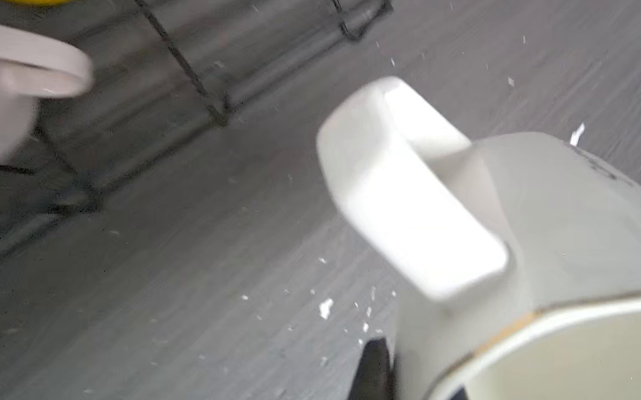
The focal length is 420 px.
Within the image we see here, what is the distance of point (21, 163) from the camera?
0.917 feet

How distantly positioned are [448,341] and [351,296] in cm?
22.0

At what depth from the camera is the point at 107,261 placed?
279mm

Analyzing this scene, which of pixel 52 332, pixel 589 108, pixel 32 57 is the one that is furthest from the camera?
pixel 589 108

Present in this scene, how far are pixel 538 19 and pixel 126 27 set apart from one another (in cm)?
32.4

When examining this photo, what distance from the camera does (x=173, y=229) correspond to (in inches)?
11.15

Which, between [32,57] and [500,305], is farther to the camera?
[32,57]

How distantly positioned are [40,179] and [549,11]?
0.396 meters

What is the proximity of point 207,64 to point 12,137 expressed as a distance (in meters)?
0.107

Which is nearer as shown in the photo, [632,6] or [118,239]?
[118,239]

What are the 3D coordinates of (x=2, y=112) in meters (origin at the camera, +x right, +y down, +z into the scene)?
(-0.144, -0.042, 0.226)

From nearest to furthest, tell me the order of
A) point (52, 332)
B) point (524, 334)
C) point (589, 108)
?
1. point (524, 334)
2. point (52, 332)
3. point (589, 108)

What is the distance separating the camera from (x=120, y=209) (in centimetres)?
28.2

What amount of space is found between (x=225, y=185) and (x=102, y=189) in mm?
68

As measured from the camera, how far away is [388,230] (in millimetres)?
67

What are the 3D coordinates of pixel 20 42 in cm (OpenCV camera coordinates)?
(-12.7, -6.6, 20.4)

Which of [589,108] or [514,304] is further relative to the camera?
[589,108]

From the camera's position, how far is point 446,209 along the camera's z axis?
6.6cm

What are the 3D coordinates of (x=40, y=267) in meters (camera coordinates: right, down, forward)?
(-0.149, 0.030, 0.276)

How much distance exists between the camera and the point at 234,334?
11.01 inches

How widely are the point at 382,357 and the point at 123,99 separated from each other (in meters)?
0.255

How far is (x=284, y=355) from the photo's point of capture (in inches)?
11.06

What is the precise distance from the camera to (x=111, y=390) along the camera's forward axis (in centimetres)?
27.2
